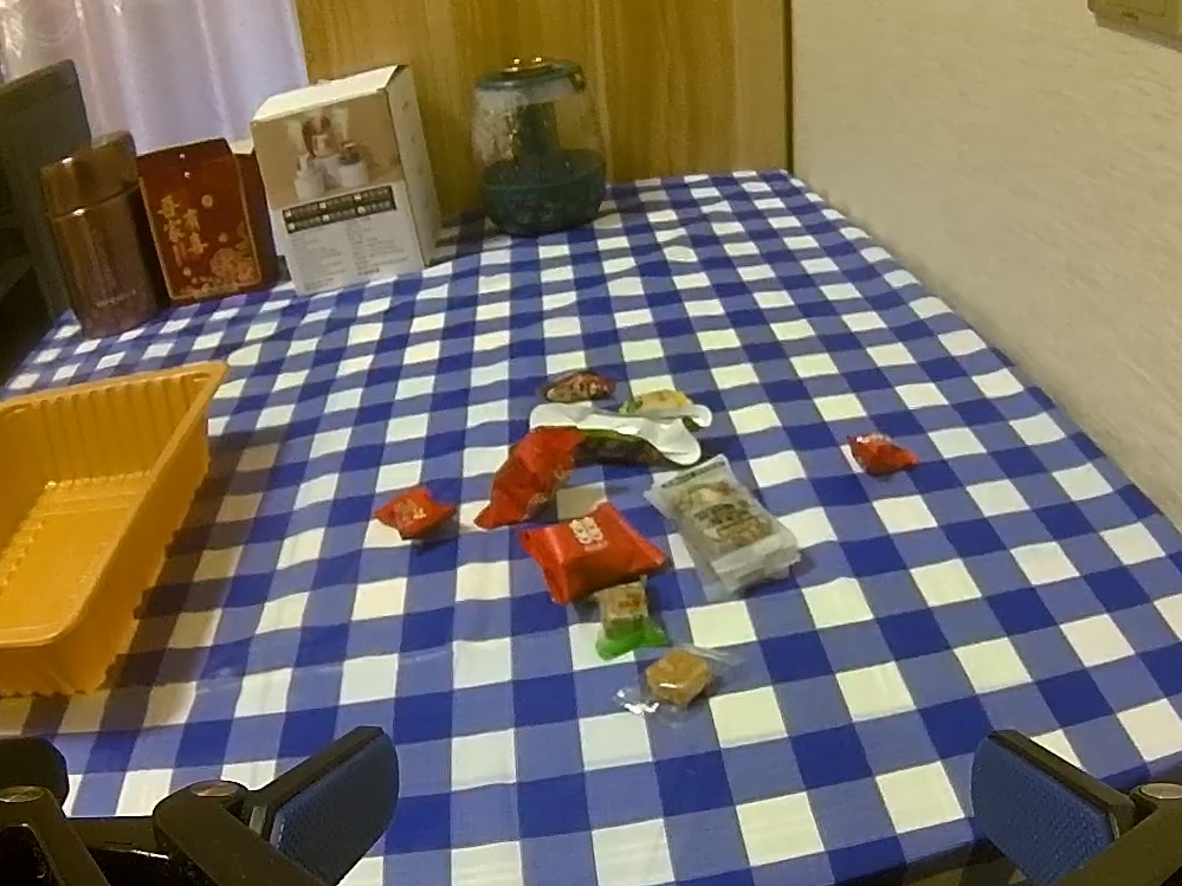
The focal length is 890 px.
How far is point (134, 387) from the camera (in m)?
0.529
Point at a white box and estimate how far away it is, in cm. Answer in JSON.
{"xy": [341, 150], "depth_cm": 70.3}
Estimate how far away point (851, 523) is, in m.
0.455
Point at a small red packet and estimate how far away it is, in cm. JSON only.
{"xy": [598, 551], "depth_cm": 41.8}
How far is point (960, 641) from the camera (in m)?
0.384
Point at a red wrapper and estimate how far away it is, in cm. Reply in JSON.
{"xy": [538, 460], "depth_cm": 45.0}
